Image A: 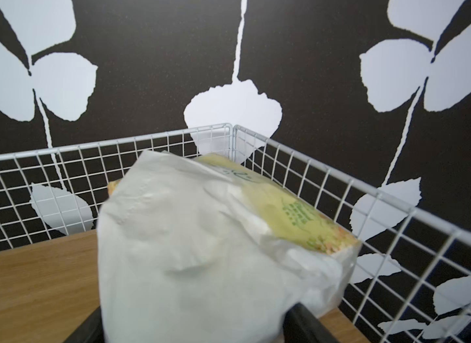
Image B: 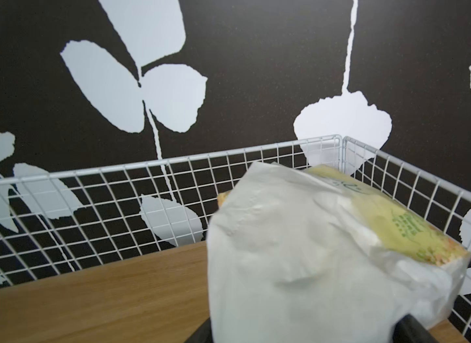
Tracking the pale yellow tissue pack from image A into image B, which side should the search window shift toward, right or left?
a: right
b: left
a

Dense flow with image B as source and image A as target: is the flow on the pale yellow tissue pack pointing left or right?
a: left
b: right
a

